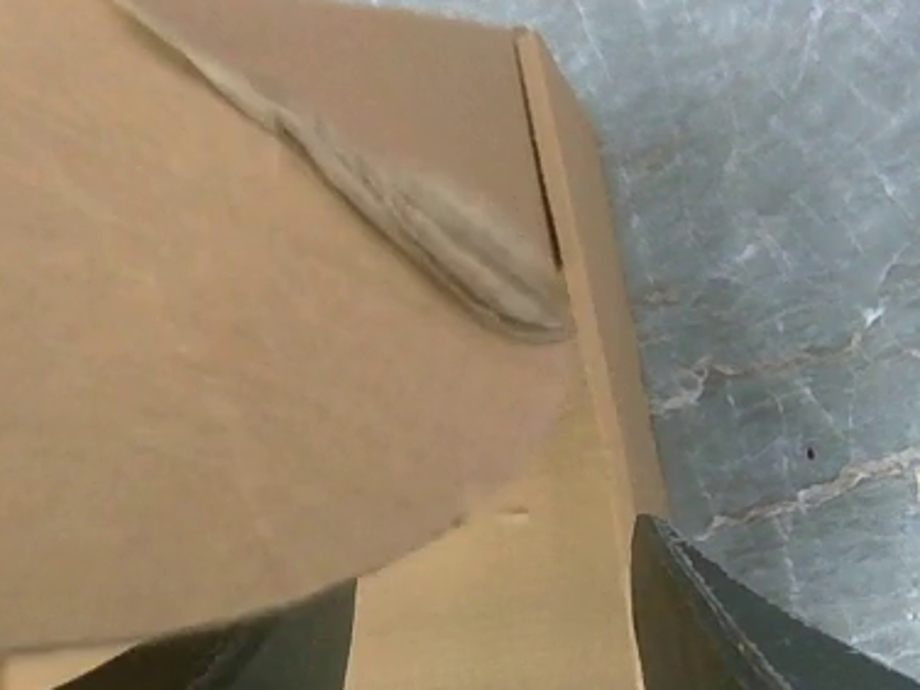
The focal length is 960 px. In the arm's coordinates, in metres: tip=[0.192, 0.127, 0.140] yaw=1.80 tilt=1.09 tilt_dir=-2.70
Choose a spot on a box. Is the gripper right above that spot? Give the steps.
Box: at (441, 683)
Where the gripper would land: (664, 555)
Offset right in the picture ~ -0.066 m
Offset up in the picture ~ -0.036 m
Picture right, in the arm's axes = (cos(yaw), sin(yaw)) = (cos(1.80), sin(1.80)) = (-0.227, 0.974)
Picture up, in the arm's axes = (-sin(yaw), cos(yaw)) = (-0.974, -0.227)
Move = offset right * picture right + offset up * picture up = -0.066 * (-0.227, 0.974) + (-0.036) * (-0.974, -0.227) = (0.050, -0.056) m
New position = tip + move = (0.192, 0.127) + (0.050, -0.056) = (0.242, 0.071) m
Length of the move = sqrt(0.050**2 + (-0.056)**2) = 0.075 m
Lined up (within 0.02 m)? 0.075 >= 0.02, so no
